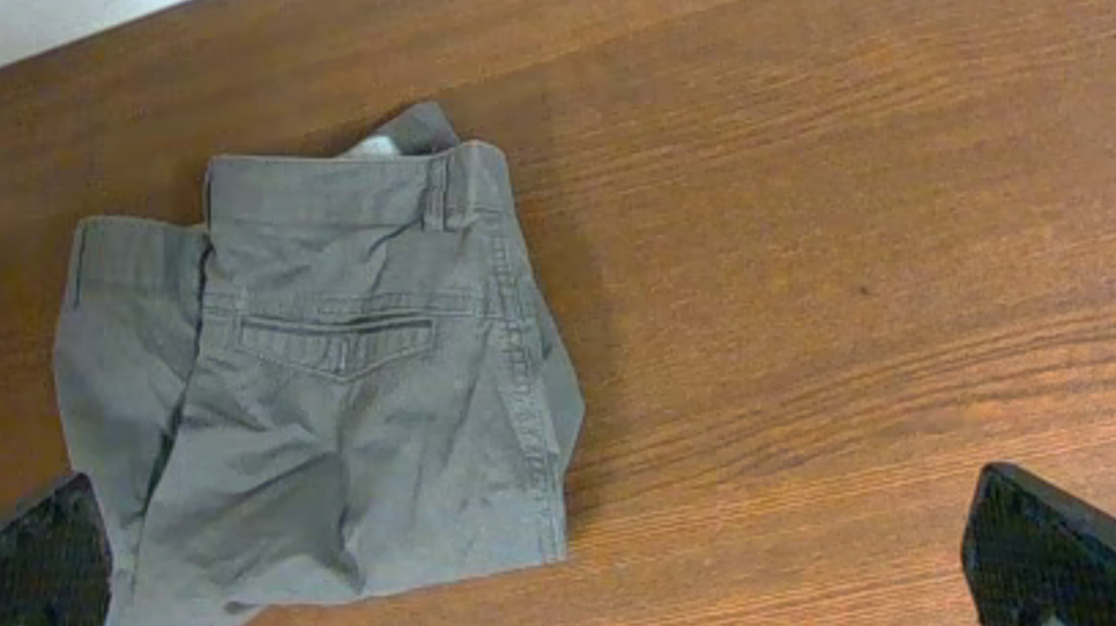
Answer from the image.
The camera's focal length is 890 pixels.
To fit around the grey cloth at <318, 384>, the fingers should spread 265 mm.
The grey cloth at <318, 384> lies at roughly 488 mm from the camera.
